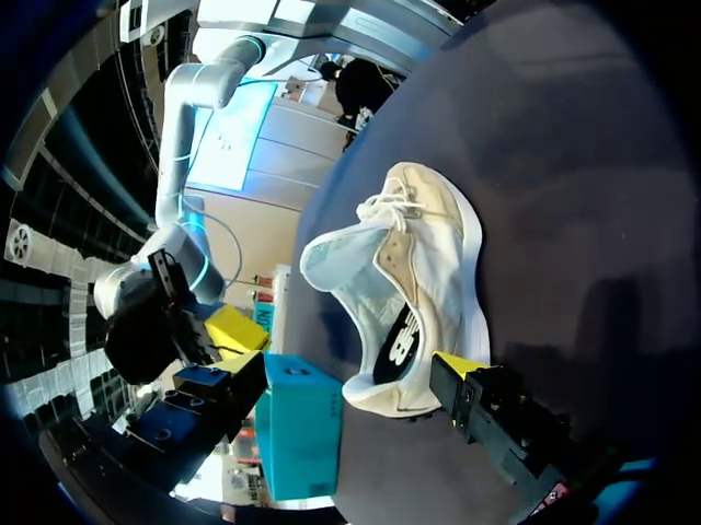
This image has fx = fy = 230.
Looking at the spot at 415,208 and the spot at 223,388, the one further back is the spot at 415,208.
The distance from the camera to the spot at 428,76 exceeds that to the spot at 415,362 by 163 millimetres.
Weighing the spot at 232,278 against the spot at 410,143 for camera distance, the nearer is the spot at 410,143.
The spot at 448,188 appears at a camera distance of 220 millimetres.
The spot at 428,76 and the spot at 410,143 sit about 168 millimetres from each other.
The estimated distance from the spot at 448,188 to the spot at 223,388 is 250 millimetres.
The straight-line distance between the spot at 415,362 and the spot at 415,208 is 136 millimetres.
